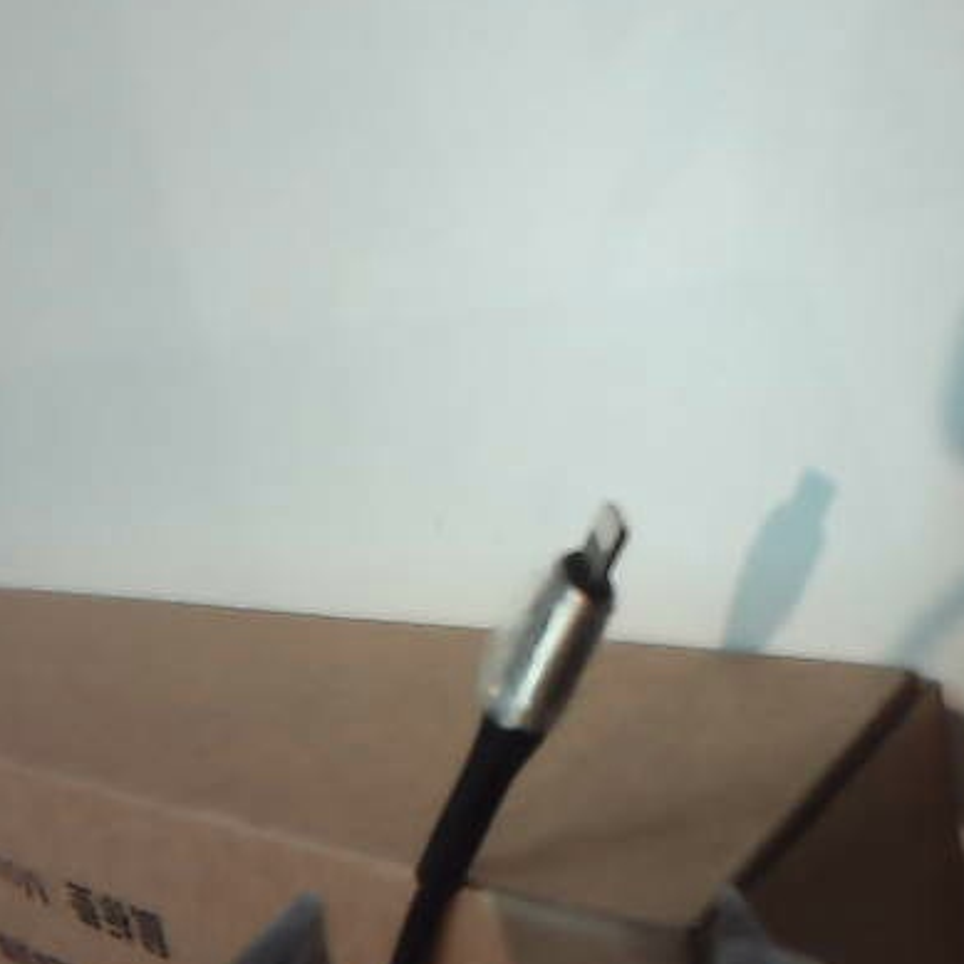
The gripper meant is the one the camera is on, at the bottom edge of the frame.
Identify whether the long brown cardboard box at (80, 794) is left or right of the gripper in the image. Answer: The long brown cardboard box at (80, 794)? left.
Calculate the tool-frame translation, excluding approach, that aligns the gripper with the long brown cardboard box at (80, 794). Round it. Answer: It's 3 in to the left and 2 in down in the gripper's frame.
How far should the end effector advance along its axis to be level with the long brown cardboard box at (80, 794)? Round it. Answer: Approx. 3 in.
